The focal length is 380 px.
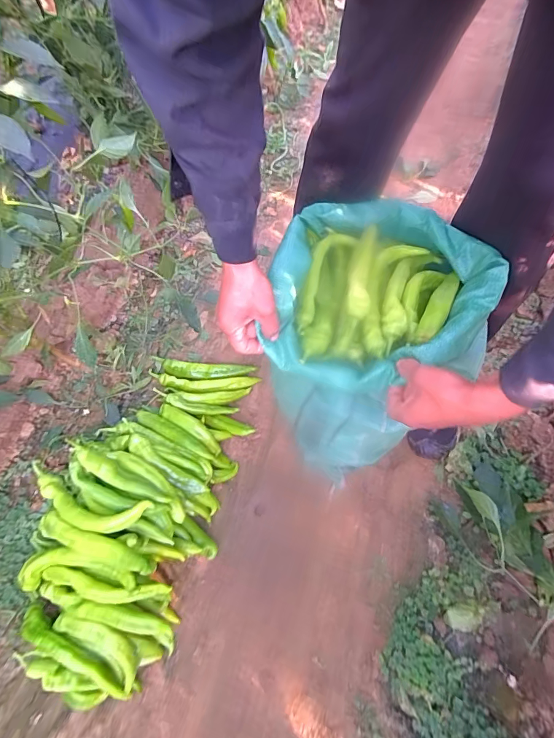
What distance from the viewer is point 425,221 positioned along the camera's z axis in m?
0.61

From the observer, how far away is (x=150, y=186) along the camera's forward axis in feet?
3.82

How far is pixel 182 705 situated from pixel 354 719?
0.29 meters

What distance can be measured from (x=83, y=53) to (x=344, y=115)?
0.62 metres

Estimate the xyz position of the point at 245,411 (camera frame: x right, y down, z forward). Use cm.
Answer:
(-7.7, 10.4, 91.0)

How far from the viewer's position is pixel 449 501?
76.6 centimetres

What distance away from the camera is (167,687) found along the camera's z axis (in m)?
0.66

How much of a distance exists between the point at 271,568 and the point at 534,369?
2.039ft

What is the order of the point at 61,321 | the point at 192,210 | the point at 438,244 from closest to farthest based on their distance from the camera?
the point at 438,244 < the point at 61,321 < the point at 192,210

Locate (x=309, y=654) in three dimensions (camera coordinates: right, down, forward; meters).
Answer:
(0.058, 0.516, 0.679)

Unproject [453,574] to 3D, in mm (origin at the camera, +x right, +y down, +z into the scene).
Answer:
(328, 382, 697)

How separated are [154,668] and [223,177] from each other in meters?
0.81

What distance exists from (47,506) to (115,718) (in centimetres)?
39.8

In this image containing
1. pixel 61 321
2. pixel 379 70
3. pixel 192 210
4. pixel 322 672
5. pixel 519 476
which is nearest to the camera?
pixel 379 70

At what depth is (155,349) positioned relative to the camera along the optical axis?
3.182ft

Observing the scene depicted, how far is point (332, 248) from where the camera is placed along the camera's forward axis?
0.63m

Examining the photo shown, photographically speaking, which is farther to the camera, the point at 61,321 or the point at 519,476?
the point at 61,321

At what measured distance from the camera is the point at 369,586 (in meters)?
0.72

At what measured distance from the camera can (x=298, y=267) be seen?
57.3 centimetres

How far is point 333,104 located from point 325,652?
92.4 cm

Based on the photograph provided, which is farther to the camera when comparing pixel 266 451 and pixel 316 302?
pixel 266 451

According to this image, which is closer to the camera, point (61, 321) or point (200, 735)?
point (200, 735)

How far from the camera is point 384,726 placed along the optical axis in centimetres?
60.9
